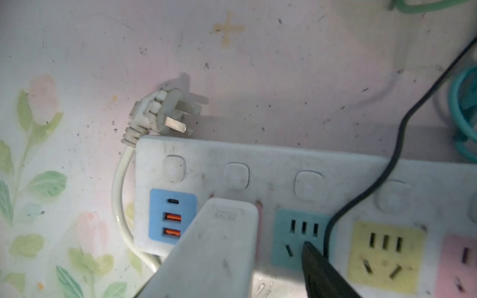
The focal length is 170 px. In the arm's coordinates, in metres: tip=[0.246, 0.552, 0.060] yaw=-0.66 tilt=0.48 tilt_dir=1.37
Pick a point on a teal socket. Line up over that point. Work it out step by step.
Teal socket: at (284, 232)
Where the gripper would land: (252, 221)
Error right in the picture ≈ 0.023 m
Error up in the picture ≈ 0.008 m (measured in the arm's xy plane; from this camera angle, the point appears below the landing spot)
Picture right, in the arm's axes = (cos(yaw), sin(yaw)) = (cos(-0.66), sin(-0.66)) = (0.790, -0.613)
Picture up, in the arm's axes = (-sin(yaw), cos(yaw)) = (0.613, 0.790)
Move = error right × picture right + error up × picture up = 0.023 × (0.790, -0.613) + 0.008 × (0.613, 0.790) = (0.023, -0.008) m
Goal = tip + move = (0.246, 0.552) + (0.023, -0.008) = (0.269, 0.544) m
Distance to move = √(0.023² + (-0.008)²) = 0.024 m
Lined up to begin with (within 0.02 m)? 0.024 ≥ 0.02, so no
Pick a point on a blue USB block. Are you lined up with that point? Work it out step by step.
Blue USB block: at (172, 216)
Where the gripper would land: (252, 221)
Error right in the picture ≈ -0.051 m
Error up in the picture ≈ 0.011 m
Picture right, in the arm's axes = (cos(yaw), sin(yaw)) = (cos(-0.66), sin(-0.66)) = (0.790, -0.613)
Picture up, in the arm's axes = (-sin(yaw), cos(yaw)) = (0.613, 0.790)
Move = error right × picture right + error up × picture up = -0.051 × (0.790, -0.613) + 0.011 × (0.613, 0.790) = (-0.034, 0.040) m
Goal = tip + move = (0.246, 0.552) + (-0.034, 0.040) = (0.212, 0.592) m
Distance to move = √((-0.034)² + 0.040²) = 0.052 m
Lined up (within 0.02 m)? 0.052 ≥ 0.02, so no
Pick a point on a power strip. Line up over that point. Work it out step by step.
Power strip: at (335, 167)
Where the gripper would land: (252, 221)
Error right in the picture ≈ 0.050 m
Error up in the picture ≈ 0.044 m
Picture right, in the arm's axes = (cos(yaw), sin(yaw)) = (cos(-0.66), sin(-0.66)) = (0.790, -0.613)
Picture up, in the arm's axes = (-sin(yaw), cos(yaw)) = (0.613, 0.790)
Move = error right × picture right + error up × picture up = 0.050 × (0.790, -0.613) + 0.044 × (0.613, 0.790) = (0.066, 0.004) m
Goal = tip + move = (0.246, 0.552) + (0.066, 0.004) = (0.312, 0.556) m
Distance to move = √(0.066² + 0.004²) = 0.066 m
Lined up to begin with (within 0.02 m)? 0.066 ≥ 0.02, so no
